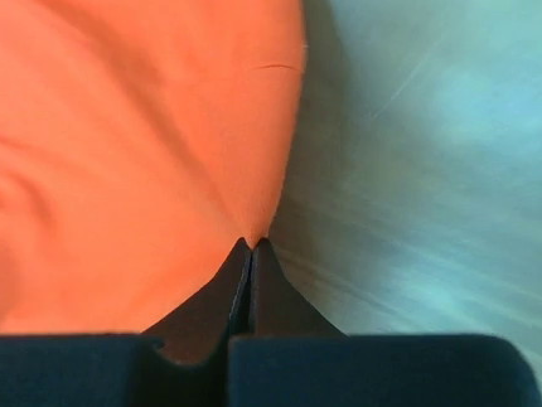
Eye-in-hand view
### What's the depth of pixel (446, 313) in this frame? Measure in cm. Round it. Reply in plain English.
Pixel (446, 313) has a depth from the camera of 20 cm.

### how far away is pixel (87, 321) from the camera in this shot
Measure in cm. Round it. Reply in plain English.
The range from the camera to pixel (87, 321) is 24 cm.

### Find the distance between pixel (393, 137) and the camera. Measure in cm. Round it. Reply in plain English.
Seen from the camera, pixel (393, 137) lies at a depth of 19 cm.

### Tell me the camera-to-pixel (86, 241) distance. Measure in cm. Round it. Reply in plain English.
The range from the camera to pixel (86, 241) is 23 cm.

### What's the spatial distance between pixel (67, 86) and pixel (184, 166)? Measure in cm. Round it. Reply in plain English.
The straight-line distance between pixel (67, 86) and pixel (184, 166) is 6 cm.

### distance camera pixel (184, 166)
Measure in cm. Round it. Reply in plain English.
Pixel (184, 166) sits 20 cm from the camera.

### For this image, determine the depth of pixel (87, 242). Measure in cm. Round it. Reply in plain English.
The z-distance from the camera to pixel (87, 242) is 23 cm.

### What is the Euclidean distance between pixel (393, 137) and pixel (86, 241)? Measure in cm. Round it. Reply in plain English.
The distance separating pixel (393, 137) and pixel (86, 241) is roughly 14 cm.

